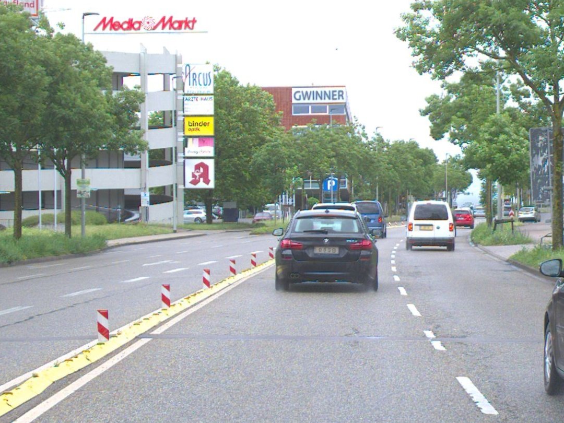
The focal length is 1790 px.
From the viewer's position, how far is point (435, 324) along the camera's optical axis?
22.4 metres

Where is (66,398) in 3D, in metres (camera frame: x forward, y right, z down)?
(13.84, -1.66, 1.43)

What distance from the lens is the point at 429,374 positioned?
16.0 meters

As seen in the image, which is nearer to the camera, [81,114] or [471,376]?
[471,376]

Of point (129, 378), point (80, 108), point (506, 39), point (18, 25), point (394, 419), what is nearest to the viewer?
point (394, 419)

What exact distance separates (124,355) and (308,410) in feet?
19.2

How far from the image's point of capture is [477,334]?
21.1 meters

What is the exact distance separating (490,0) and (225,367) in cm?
2865

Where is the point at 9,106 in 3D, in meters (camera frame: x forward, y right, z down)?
(58.94, -8.92, -3.41)

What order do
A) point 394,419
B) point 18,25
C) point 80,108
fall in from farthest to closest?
1. point 80,108
2. point 18,25
3. point 394,419

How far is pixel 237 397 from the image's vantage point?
1413 cm

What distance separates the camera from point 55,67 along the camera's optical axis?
184 feet

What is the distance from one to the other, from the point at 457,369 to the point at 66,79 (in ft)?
143

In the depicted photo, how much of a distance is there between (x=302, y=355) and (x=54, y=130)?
48.5 metres

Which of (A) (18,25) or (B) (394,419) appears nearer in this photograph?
(B) (394,419)

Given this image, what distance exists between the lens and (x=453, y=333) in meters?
21.1

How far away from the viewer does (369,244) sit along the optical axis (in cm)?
3085

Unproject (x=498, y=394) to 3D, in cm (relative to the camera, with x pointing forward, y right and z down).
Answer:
(1434, 175, 146)

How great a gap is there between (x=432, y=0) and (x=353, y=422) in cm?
3332

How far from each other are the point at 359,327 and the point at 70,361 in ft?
18.4

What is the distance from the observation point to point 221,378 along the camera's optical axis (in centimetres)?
1549

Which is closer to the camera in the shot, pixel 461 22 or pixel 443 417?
pixel 443 417

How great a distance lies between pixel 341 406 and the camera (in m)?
13.4
